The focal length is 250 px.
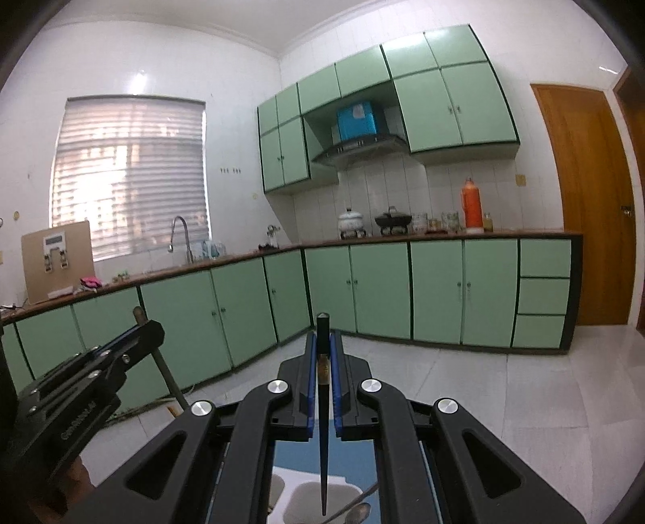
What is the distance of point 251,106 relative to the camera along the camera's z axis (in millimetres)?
2228

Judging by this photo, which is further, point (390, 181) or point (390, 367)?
point (390, 181)

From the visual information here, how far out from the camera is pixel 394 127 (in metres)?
1.91

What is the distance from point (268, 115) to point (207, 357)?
2.35 metres

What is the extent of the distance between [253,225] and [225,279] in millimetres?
974

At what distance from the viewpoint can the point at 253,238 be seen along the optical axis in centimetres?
235.0

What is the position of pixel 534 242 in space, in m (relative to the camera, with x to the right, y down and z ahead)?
(1.212, -0.186, 1.019)

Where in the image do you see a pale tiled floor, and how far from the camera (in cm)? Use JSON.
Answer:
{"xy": [503, 395], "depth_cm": 90.3}

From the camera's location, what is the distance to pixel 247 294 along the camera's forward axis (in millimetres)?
1672

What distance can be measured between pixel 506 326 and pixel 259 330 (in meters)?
1.70

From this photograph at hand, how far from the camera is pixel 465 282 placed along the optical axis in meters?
1.35

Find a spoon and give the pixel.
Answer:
(358, 512)

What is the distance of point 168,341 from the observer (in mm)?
1209

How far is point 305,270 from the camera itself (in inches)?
84.85

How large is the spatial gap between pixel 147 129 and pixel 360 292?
2.25 m

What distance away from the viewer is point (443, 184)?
176.9 centimetres

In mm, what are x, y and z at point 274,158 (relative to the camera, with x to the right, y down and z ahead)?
(-476, -1158, 2245)

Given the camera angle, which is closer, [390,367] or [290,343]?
[390,367]

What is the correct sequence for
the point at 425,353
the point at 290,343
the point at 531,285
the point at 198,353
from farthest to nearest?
1. the point at 290,343
2. the point at 425,353
3. the point at 198,353
4. the point at 531,285
